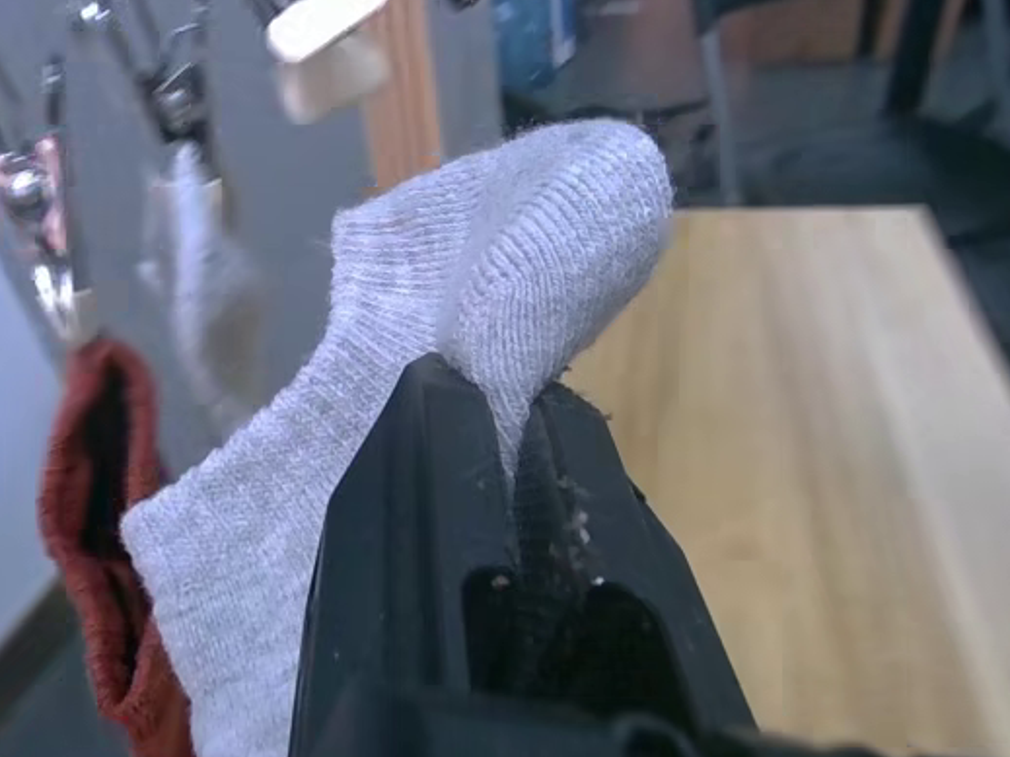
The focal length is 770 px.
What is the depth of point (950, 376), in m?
0.35
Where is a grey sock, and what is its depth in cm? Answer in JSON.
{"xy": [497, 259], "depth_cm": 8.9}
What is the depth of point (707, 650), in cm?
6.3
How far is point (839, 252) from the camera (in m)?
0.45
